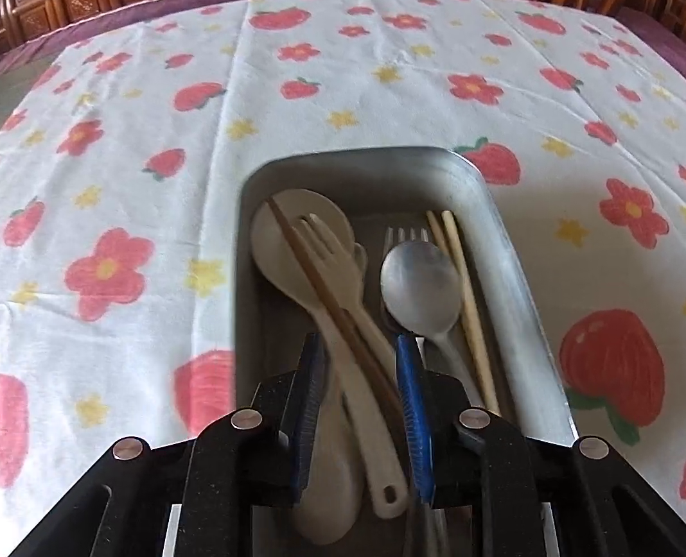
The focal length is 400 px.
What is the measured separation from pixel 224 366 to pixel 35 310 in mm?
152

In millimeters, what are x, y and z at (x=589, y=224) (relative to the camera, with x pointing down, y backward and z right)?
(-35, -237, 173)

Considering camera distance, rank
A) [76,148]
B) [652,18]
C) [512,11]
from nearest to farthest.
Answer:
[76,148] → [512,11] → [652,18]

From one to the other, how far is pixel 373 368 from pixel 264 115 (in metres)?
0.232

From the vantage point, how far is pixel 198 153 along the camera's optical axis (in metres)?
0.281

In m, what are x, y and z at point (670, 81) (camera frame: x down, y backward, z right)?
(-0.284, -0.379, 0.489)

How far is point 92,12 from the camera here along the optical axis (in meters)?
0.867

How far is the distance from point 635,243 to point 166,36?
0.572m

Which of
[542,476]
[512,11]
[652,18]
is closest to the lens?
[542,476]

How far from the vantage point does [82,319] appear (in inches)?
8.13

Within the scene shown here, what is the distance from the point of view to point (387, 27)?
397 millimetres

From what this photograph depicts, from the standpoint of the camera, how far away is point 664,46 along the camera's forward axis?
2.165 ft

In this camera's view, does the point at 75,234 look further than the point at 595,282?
Yes

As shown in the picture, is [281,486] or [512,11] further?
[512,11]

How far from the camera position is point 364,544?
146 millimetres

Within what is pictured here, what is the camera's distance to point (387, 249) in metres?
0.226

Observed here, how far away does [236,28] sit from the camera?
412 mm

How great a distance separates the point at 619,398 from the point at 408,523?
0.132 m

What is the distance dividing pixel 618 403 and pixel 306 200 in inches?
8.22

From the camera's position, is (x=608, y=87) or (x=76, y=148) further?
(x=608, y=87)

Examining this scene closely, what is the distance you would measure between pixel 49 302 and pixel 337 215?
0.666ft

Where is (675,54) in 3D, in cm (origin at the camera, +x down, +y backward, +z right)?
(-58.5, -64.5, 89.7)

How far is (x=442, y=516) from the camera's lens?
148 millimetres
